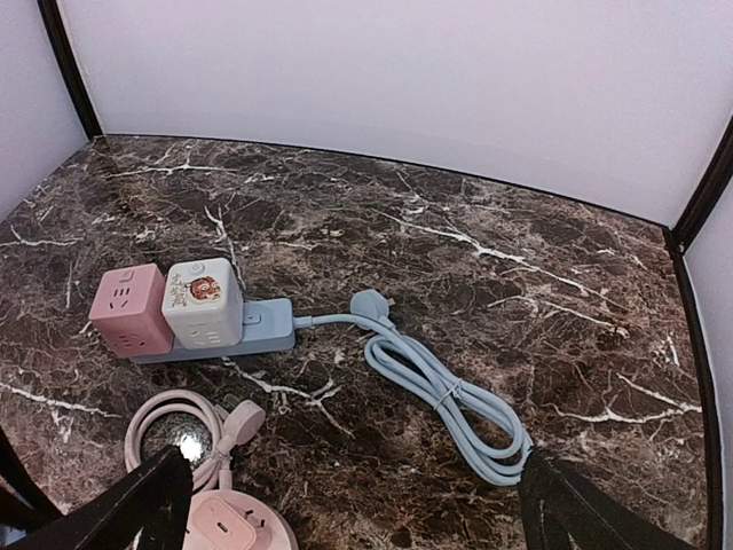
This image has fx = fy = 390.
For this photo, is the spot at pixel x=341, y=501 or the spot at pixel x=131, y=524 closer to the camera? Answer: spot at pixel x=131, y=524
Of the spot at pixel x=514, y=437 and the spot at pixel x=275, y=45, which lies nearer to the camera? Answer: spot at pixel x=514, y=437
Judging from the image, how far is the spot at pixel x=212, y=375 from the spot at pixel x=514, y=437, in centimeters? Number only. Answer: 26.7
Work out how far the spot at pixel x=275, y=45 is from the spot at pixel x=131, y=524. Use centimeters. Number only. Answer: 59.9
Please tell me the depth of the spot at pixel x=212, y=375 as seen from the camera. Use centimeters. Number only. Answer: 34.3
